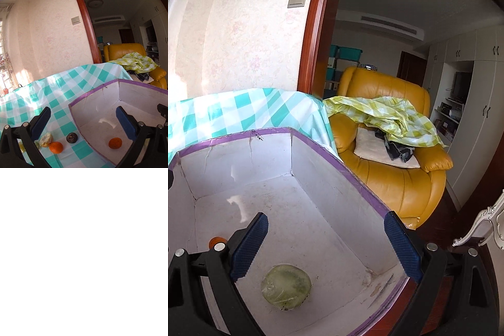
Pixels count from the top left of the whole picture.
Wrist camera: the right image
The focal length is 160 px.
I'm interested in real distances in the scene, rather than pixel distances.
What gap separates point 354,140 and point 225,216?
92.1cm

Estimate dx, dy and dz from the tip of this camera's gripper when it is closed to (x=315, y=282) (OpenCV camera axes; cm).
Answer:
(-2.0, 12.0, 5.2)

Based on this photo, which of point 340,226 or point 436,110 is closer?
point 340,226

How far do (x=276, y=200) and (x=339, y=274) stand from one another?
18.0 centimetres

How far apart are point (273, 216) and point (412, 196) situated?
0.768m

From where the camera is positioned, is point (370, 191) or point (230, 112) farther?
point (230, 112)

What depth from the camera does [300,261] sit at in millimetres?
202

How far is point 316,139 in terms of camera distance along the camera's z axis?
0.329 metres

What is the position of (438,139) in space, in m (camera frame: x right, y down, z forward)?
(0.731, -0.203, 0.953)

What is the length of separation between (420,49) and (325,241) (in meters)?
5.134

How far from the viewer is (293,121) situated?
353mm

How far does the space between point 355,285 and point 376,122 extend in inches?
39.11

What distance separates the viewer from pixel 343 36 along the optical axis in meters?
3.316

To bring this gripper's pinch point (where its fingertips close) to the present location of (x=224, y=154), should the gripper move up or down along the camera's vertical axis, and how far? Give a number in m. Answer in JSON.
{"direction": "up", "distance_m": 0.067}

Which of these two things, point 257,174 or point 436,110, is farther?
point 436,110

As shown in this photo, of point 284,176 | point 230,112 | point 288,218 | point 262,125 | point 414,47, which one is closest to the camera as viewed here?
point 288,218

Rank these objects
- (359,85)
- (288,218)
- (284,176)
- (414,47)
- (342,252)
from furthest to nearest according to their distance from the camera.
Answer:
(414,47)
(359,85)
(284,176)
(288,218)
(342,252)

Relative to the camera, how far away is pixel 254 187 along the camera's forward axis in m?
0.303

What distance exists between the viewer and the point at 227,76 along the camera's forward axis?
0.672 metres

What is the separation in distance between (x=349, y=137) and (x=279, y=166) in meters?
0.682

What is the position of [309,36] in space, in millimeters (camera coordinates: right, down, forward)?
(-104, -584, 518)

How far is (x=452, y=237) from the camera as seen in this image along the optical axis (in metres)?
1.086

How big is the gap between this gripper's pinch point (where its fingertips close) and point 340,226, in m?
0.132

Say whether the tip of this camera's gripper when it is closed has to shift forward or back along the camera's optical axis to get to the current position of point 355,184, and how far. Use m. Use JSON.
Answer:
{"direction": "forward", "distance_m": 0.074}

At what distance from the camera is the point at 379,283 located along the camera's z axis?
156mm

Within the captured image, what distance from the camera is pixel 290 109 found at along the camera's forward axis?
357 millimetres

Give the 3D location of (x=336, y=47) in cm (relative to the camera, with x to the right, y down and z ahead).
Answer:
(4.7, -305.4, 320.7)
